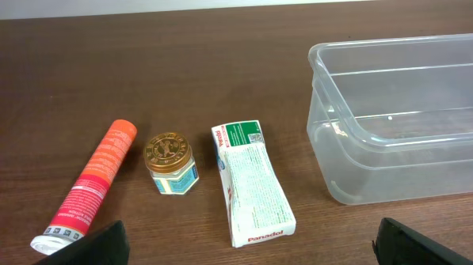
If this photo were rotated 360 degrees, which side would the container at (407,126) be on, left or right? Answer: right
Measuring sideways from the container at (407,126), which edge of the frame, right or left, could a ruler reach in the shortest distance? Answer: right
